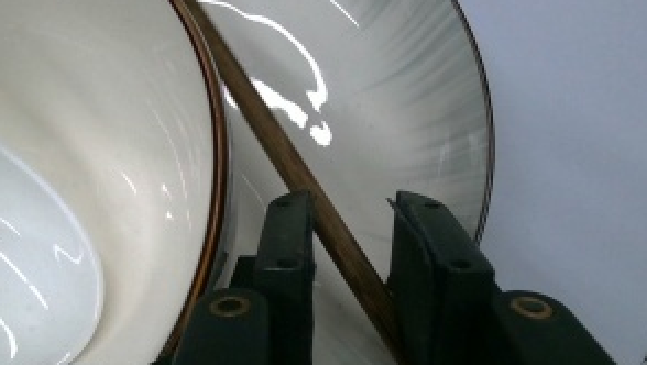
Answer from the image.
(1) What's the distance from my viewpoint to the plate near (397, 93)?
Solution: It's roughly 140 mm from the lens.
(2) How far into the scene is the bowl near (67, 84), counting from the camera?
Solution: 125 mm.
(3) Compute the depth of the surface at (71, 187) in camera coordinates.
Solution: Around 122 mm.
